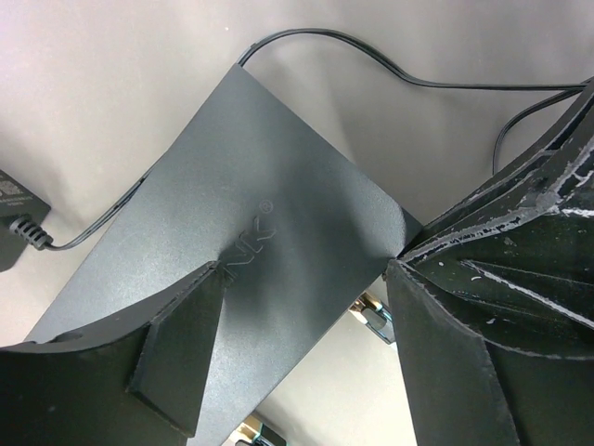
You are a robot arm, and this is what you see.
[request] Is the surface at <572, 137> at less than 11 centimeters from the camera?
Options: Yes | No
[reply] Yes
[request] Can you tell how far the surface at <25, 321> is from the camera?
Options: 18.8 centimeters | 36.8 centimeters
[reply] 18.8 centimeters
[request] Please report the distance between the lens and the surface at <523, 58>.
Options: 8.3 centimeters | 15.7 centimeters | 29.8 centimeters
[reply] 15.7 centimeters
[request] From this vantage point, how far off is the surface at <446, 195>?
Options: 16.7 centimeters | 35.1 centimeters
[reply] 16.7 centimeters
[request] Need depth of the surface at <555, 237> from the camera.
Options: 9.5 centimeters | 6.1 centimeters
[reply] 9.5 centimeters
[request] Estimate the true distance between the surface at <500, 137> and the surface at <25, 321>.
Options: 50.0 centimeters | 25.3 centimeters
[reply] 25.3 centimeters
